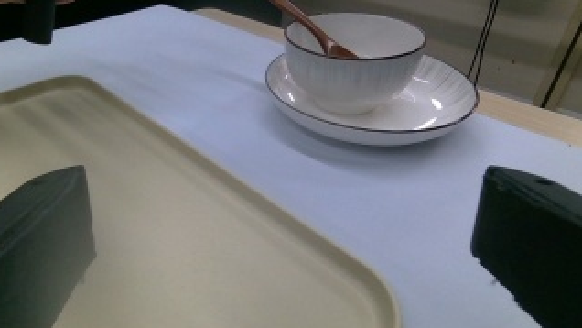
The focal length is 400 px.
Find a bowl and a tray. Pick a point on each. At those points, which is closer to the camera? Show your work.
Bowl: pixel (348, 85), depth: about 30.0 cm
Tray: pixel (222, 292), depth: about 20.6 cm
Comparison: 20.6 < 30.0
Answer: tray
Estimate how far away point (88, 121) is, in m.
0.344
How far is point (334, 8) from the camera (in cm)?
158.1
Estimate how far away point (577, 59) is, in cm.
119.3
